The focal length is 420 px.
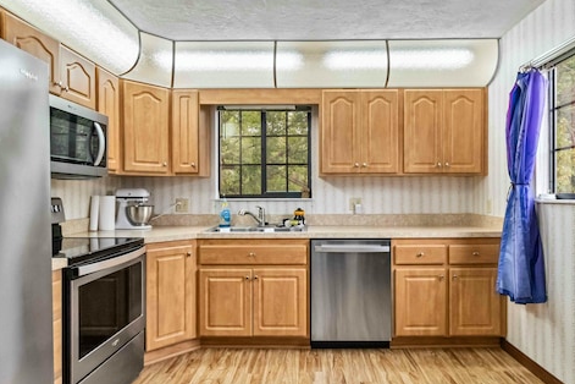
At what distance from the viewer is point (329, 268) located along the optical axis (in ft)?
10.4

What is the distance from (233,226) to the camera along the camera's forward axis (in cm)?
378

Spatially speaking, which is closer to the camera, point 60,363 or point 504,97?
point 60,363

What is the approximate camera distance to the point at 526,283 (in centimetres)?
255

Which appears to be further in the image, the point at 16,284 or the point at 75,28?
the point at 75,28

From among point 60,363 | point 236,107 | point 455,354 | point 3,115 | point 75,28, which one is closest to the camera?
point 3,115

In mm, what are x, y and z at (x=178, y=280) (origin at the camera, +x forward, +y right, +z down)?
(3086, -785, 645)

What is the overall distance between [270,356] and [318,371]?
17.4 inches

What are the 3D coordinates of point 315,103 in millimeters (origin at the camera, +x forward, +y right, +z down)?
(3575, 241, -745)

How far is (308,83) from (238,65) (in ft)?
1.92

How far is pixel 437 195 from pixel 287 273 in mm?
1598

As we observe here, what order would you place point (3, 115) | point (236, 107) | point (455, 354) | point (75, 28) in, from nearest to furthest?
point (3, 115) → point (75, 28) → point (455, 354) → point (236, 107)

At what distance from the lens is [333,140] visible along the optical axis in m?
3.53

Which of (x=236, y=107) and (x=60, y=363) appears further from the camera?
(x=236, y=107)

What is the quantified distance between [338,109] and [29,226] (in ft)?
8.62

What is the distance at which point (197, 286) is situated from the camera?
3.22 m

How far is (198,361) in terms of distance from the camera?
3.00 metres

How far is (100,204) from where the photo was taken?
3287 mm

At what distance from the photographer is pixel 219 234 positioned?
3.23m

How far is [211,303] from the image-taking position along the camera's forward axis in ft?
10.5

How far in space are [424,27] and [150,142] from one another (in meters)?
2.29

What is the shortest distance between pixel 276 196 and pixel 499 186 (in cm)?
187

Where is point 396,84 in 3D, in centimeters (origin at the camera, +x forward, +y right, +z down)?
(346, 90, -88)
